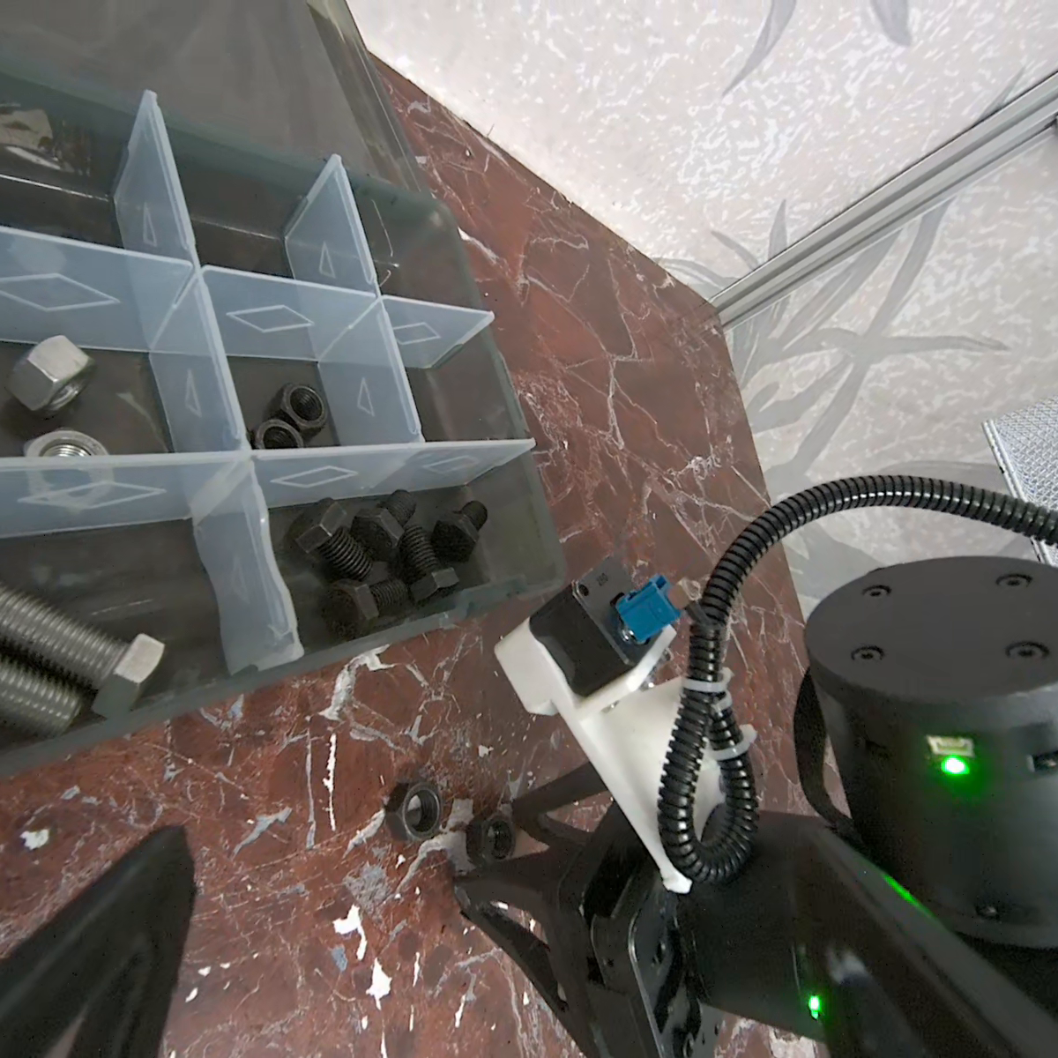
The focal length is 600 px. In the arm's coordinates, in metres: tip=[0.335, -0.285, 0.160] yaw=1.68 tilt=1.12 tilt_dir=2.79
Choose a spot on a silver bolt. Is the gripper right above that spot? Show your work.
Silver bolt: pixel (10, 619)
Spot straight below the gripper: (178, 865)
Error right in the picture ≈ -0.063 m
Error up in the picture ≈ 0.058 m
Picture right, in the arm's axes = (cos(yaw), sin(yaw)) = (cos(1.68), sin(1.68)) = (-0.109, 0.994)
Picture up, in the arm's axes = (-sin(yaw), cos(yaw)) = (-0.994, -0.109)
Move = error right × picture right + error up × picture up = -0.063 × (-0.109, 0.994) + 0.058 × (-0.994, -0.109) = (-0.051, -0.069) m
Goal = tip + move = (0.335, -0.285) + (-0.051, -0.069) = (0.284, -0.354) m
Length of the move = √((-0.051)² + (-0.069)²) = 0.086 m
Lined up (within 0.02 m)? 0.086 ≥ 0.02, so no
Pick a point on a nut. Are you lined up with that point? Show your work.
Nut: pixel (51, 372)
Spot straight below the gripper: (178, 865)
Error right in the picture ≈ -0.076 m
Error up in the picture ≈ 0.128 m
Picture right, in the arm's axes = (cos(yaw), sin(yaw)) = (cos(1.68), sin(1.68)) = (-0.109, 0.994)
Picture up, in the arm's axes = (-sin(yaw), cos(yaw)) = (-0.994, -0.109)
Move = error right × picture right + error up × picture up = -0.076 × (-0.109, 0.994) + 0.128 × (-0.994, -0.109) = (-0.119, -0.089) m
Goal = tip + move = (0.335, -0.285) + (-0.119, -0.089) = (0.216, -0.374) m
Length of the move = √((-0.119)² + (-0.089)²) = 0.149 m
Lined up (within 0.02 m)? 0.149 ≥ 0.02, so no
